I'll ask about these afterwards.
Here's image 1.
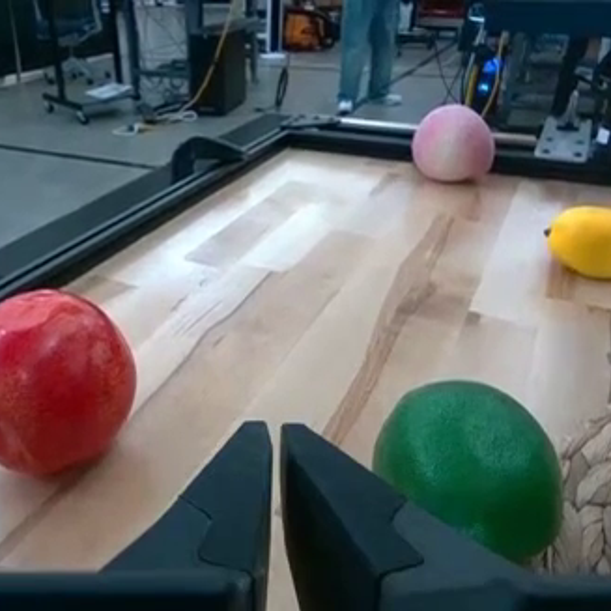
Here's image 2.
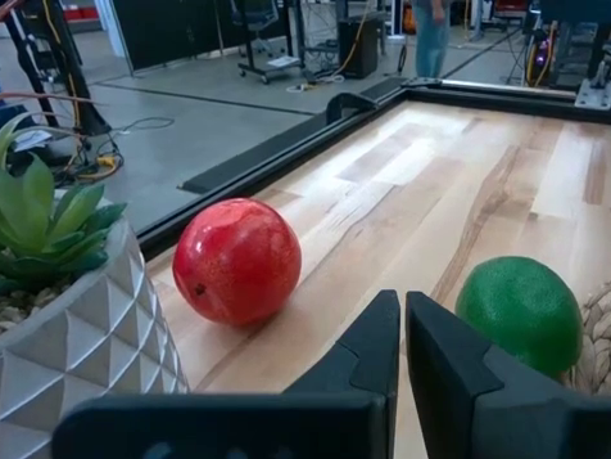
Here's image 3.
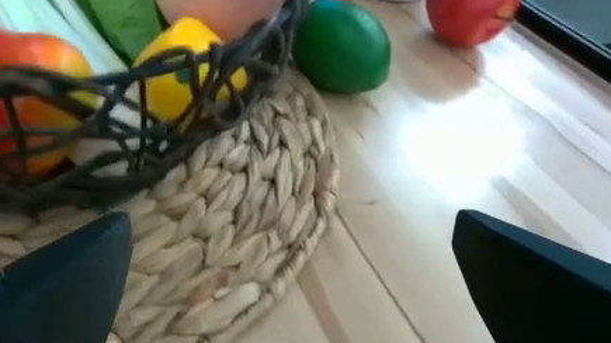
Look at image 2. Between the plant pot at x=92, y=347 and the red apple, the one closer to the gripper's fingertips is the plant pot.
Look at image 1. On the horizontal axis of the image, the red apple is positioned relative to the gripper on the left.
